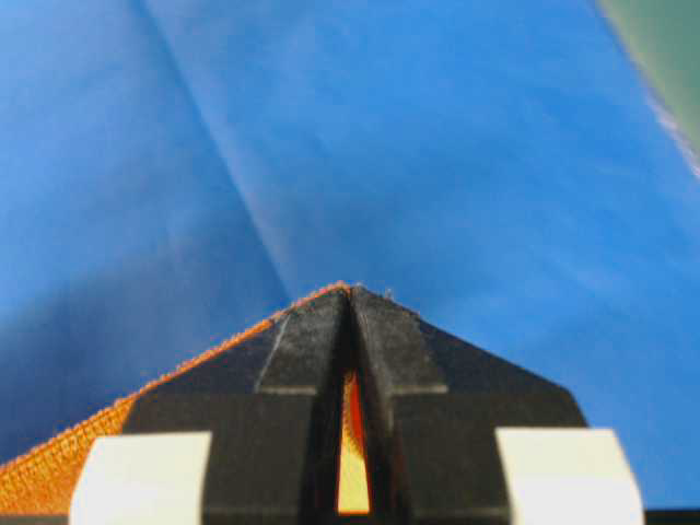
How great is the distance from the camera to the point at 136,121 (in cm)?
29.0

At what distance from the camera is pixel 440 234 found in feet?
0.911

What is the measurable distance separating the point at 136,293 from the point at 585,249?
177 millimetres

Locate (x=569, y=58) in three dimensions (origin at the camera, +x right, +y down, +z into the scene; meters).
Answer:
(0.095, -0.091, 0.302)

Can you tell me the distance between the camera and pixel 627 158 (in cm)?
29.4

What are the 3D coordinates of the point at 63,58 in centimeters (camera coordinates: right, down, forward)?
(-11.7, -8.9, 29.5)

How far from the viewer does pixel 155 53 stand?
11.64 inches

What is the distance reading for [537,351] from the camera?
0.273 m

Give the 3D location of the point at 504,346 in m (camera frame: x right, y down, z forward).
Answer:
(0.061, 0.028, 0.272)

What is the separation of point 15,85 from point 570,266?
23.7cm

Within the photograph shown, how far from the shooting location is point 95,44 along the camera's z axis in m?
0.297

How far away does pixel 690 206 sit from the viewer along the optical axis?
0.293 m

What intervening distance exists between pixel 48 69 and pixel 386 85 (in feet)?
0.460

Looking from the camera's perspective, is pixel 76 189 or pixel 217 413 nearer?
pixel 217 413

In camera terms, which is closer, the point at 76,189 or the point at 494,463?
the point at 494,463

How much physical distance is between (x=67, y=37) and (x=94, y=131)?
0.045 m

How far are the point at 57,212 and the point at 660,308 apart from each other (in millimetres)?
241

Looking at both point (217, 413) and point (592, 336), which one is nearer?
point (217, 413)

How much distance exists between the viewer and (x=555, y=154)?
0.290m

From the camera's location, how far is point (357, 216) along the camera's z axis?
0.277m

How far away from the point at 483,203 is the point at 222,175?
0.105 metres
